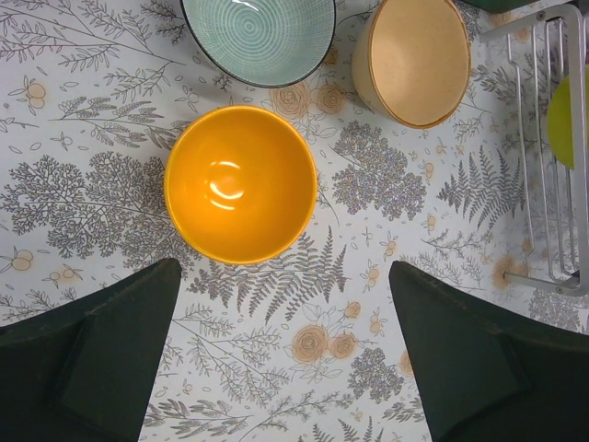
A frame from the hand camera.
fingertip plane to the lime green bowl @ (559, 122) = 23.8cm
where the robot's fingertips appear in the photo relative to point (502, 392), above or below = Above
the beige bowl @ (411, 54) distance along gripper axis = 26.3cm
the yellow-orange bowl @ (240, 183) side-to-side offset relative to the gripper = Left by 3.6cm
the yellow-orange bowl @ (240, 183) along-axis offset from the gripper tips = 12.6cm
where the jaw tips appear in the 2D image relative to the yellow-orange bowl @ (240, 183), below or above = Below
